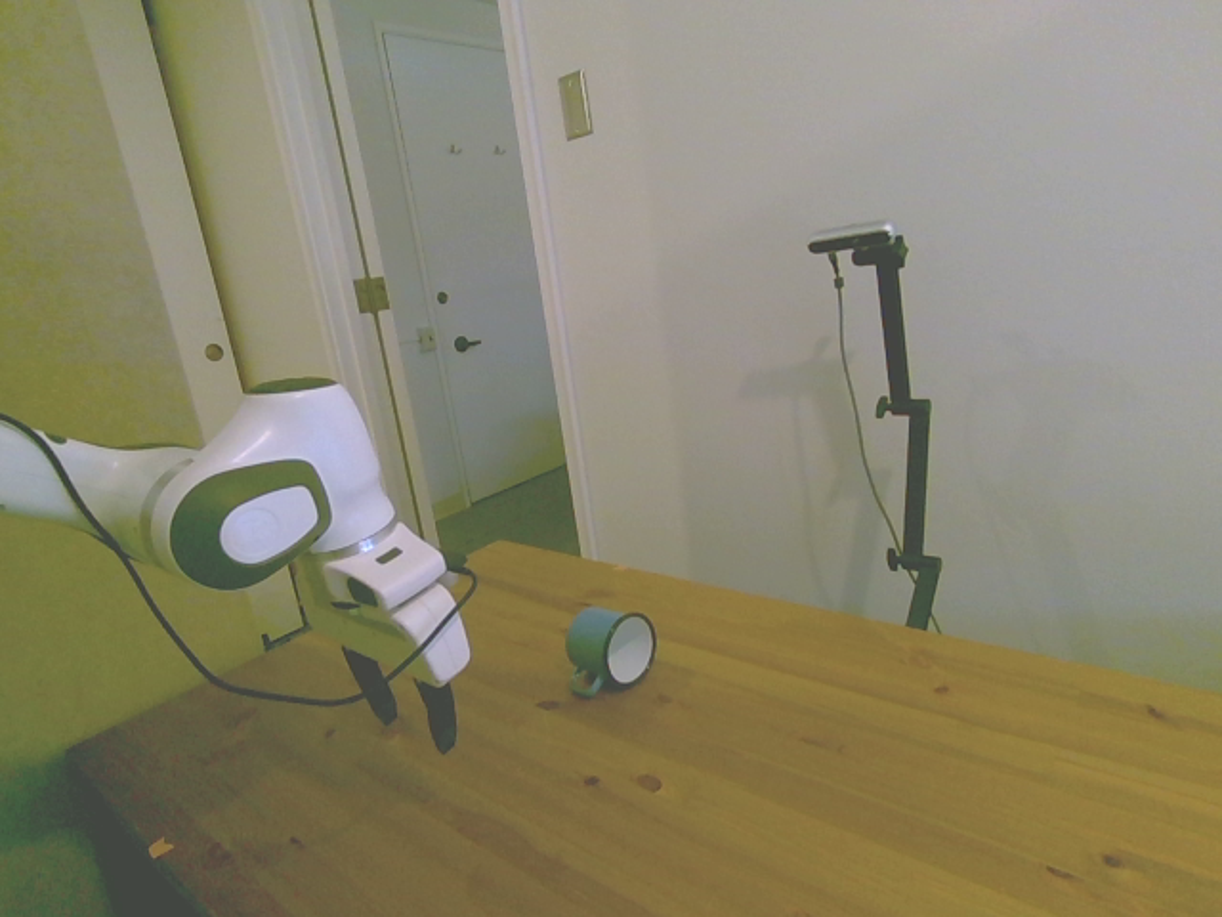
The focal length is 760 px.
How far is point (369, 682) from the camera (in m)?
0.719
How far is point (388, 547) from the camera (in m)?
0.619
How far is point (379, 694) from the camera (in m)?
0.728
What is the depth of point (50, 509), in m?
0.534
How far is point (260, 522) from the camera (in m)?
0.526
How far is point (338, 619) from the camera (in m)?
0.685
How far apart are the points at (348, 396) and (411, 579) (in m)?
0.153
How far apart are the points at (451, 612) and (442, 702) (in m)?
0.105
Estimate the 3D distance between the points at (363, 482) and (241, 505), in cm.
10.4
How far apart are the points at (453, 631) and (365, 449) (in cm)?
16.2
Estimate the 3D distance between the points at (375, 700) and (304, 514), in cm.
26.0
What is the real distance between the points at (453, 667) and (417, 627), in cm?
5.0
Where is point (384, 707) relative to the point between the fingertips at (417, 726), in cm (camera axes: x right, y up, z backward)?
-3.6, 1.2, -1.7
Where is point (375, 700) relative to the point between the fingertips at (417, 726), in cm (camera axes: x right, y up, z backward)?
-4.2, 2.3, -0.8
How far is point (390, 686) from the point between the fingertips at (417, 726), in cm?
4.9
